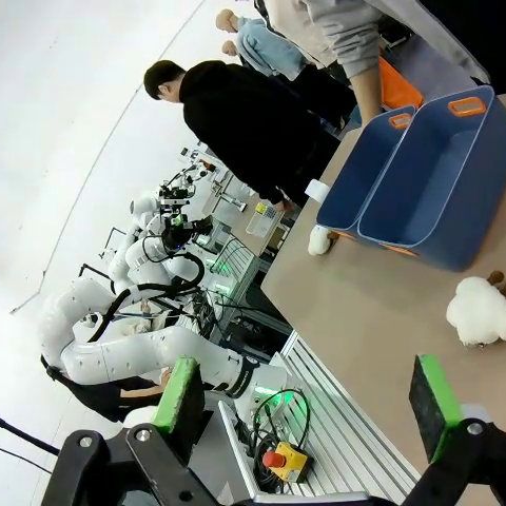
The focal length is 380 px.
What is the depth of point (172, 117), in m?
4.184
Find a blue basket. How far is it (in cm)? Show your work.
Pixel: (347, 199)
Edges: (336, 230), (388, 113)
Span in pixels = √((388 - 336)² + (230 - 113)²) = 128 px
Physical span ≈ 28.3 cm
Distance = focal length · physical span / span in pixels = 380 · 28.3 / 128 = 84.0 cm
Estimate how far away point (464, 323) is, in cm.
41.7
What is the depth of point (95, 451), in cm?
8.7
